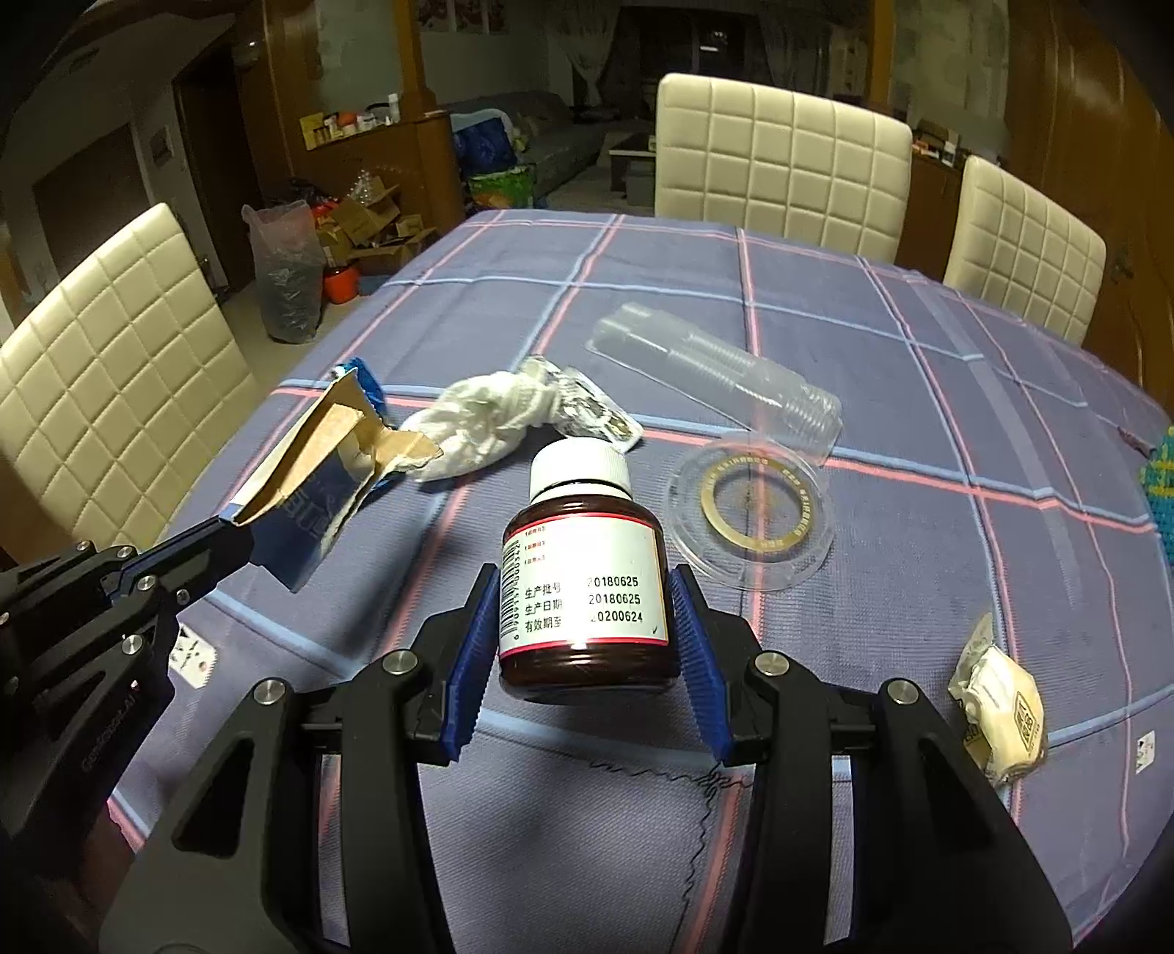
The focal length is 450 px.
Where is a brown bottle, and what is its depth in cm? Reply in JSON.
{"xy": [585, 564], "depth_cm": 9.7}
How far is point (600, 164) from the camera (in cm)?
365.0
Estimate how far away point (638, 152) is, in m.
2.570
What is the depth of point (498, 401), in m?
0.216
